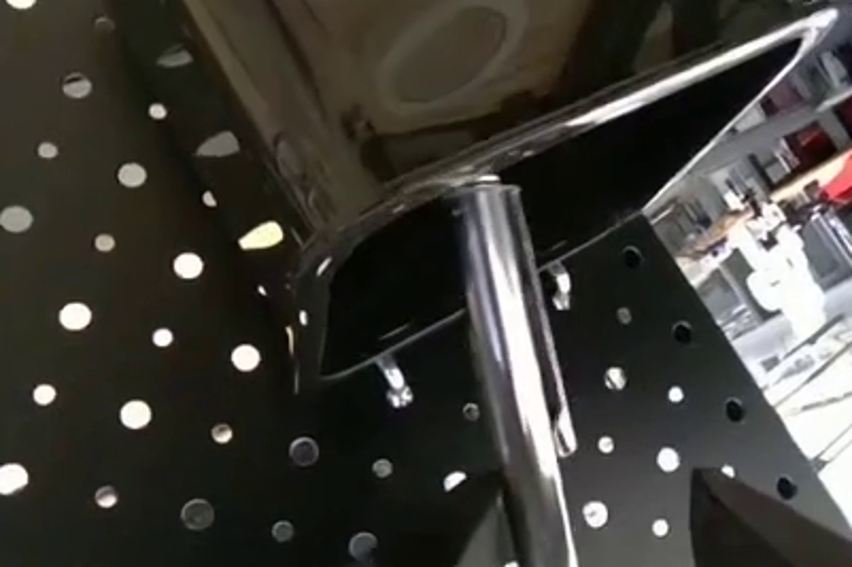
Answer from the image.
Q: What's the distance between the gripper's fingertips and the chrome shaft @ (523,413)? Reply in plain English.
A: It measures 18 mm.
Q: how far sideways is the bent chrome holder @ (544,134) from the tool tip
Reply in plain English.
A: 8 mm left, more or less.
